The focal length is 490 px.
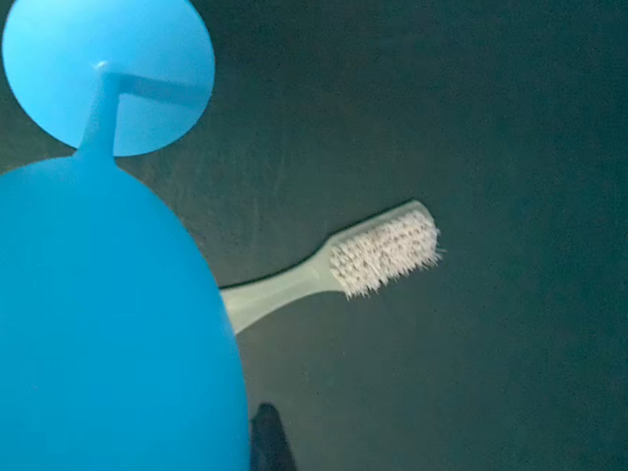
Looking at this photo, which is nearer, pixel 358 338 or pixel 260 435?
pixel 260 435

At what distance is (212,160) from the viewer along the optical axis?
0.977ft

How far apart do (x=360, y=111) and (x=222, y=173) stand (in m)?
0.099

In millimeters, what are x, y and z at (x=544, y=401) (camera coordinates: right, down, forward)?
(150, 100, 382)

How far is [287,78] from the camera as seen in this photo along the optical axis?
305mm

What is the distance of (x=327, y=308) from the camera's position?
330 millimetres

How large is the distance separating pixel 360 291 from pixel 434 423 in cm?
10.0

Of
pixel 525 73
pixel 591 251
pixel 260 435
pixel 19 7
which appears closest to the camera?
pixel 260 435

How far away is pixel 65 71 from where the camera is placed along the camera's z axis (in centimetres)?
13.7

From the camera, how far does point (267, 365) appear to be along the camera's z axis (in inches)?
12.68

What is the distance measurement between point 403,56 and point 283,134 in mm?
95

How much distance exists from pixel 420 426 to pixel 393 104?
199mm

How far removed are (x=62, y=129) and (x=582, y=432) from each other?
38.8 centimetres

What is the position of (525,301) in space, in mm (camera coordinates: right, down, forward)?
(138, 37, 371)

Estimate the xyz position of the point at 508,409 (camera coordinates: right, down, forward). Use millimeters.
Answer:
(125, 104, 376)

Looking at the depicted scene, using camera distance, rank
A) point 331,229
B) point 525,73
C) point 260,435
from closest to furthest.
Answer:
point 260,435 → point 331,229 → point 525,73

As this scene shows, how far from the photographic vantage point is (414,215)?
0.331 m

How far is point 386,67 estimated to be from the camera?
32.3cm

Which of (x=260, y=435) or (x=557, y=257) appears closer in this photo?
(x=260, y=435)

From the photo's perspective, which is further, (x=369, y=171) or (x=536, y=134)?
(x=536, y=134)

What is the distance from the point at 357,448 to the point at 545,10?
303 millimetres

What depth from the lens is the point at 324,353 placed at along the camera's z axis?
0.333 metres

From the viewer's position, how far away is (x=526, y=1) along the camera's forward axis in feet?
1.135
